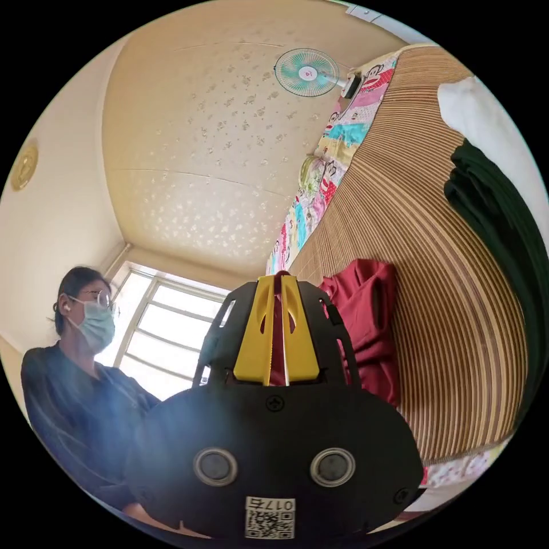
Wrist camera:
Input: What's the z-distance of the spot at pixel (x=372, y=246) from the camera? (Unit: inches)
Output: 14.1
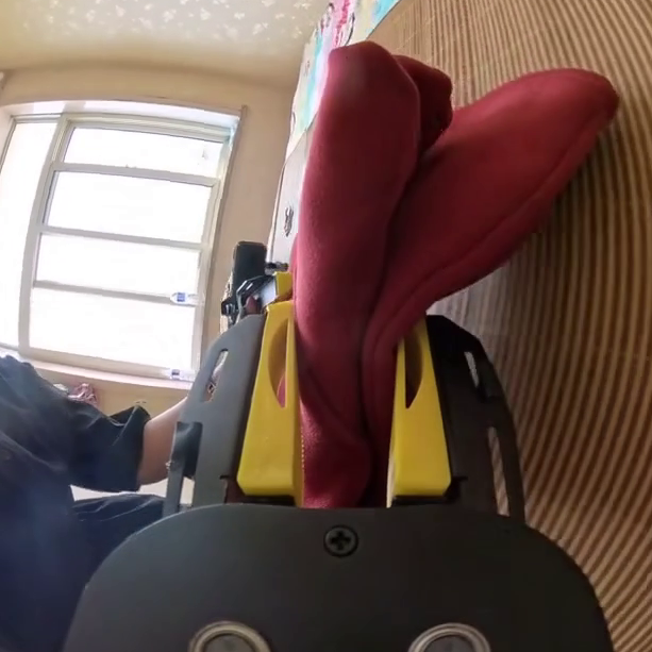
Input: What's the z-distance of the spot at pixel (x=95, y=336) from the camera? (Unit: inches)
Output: 70.0
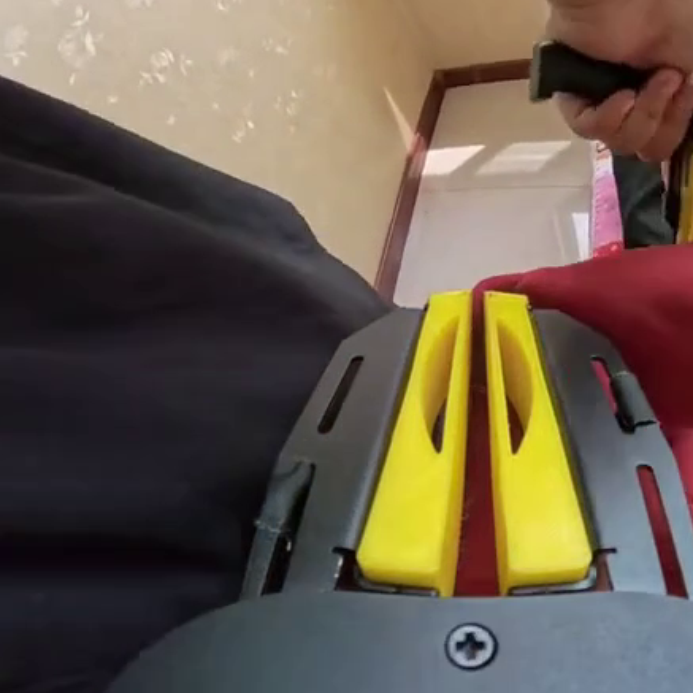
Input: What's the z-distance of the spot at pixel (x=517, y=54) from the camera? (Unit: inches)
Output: 53.7
